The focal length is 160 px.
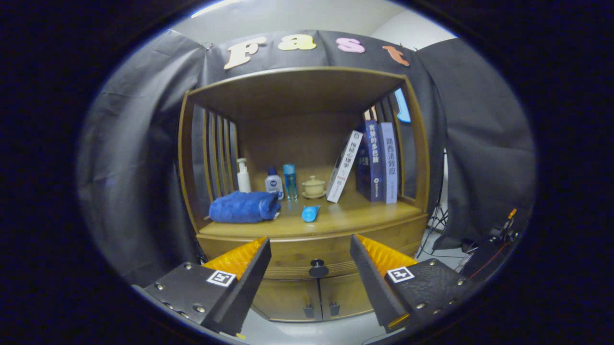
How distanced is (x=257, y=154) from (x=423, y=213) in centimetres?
60.9

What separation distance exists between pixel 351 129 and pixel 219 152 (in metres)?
0.519

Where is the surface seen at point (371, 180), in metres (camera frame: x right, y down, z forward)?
(0.173, 0.005, 0.421)

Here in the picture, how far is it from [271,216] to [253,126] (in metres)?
0.448

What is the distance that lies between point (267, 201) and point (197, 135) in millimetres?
636

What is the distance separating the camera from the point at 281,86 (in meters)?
0.328

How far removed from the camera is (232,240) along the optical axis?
0.269 metres

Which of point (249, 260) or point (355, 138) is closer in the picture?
point (249, 260)

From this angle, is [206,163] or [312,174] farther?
[312,174]

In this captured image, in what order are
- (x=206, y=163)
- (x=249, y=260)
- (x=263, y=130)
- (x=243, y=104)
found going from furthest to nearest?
(x=263, y=130)
(x=243, y=104)
(x=206, y=163)
(x=249, y=260)

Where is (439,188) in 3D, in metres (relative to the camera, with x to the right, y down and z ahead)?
(0.851, 0.069, 0.780)

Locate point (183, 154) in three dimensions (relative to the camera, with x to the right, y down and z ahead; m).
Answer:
(-0.275, -0.062, 0.255)

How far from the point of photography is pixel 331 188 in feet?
1.538

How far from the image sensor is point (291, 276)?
0.266 m

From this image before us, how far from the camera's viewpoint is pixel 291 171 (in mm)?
529

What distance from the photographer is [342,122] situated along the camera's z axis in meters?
0.614

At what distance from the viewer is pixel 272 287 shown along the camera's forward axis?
0.858ft

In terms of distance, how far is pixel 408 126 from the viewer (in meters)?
0.688

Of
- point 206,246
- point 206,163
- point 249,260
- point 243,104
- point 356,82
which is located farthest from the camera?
point 243,104

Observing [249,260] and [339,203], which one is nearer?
[249,260]

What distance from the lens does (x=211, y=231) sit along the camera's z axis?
294mm

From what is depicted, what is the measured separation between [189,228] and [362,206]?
0.794m

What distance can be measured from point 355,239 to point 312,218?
0.684 ft
